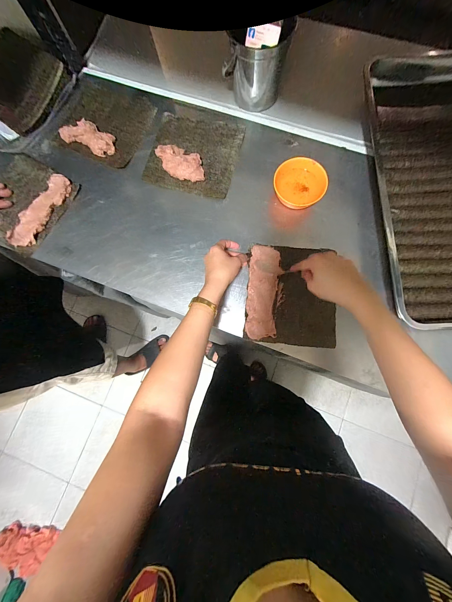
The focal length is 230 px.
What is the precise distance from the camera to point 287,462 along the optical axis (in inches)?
17.63

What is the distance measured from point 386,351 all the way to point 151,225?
19.54 inches

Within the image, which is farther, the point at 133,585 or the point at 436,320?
the point at 436,320

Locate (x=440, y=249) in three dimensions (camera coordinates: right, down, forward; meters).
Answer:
(0.426, -0.103, 0.464)

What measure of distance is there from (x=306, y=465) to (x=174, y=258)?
484 millimetres

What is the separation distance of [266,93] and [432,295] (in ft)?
1.85

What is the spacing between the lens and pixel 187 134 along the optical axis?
55.8 cm

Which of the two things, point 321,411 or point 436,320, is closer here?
point 436,320

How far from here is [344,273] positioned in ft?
1.11

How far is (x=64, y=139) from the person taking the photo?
549 mm

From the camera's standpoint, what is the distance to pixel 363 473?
3.323ft

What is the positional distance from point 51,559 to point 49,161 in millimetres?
708

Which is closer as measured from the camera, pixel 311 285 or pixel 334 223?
pixel 311 285

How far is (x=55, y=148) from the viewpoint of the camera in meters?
0.55

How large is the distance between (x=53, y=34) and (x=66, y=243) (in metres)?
0.45

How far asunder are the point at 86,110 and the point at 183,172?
307 mm

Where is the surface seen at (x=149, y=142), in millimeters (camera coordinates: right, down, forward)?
(-182, -377, 555)

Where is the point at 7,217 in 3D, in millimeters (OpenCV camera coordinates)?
(-506, -194, 540)

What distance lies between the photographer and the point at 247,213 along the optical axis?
518mm

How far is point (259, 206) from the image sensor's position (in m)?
0.52

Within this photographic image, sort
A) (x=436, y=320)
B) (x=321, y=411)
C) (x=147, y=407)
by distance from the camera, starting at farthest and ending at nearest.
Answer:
(x=321, y=411), (x=436, y=320), (x=147, y=407)

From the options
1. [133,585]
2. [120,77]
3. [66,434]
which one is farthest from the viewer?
[66,434]

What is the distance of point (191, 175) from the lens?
1.693 feet
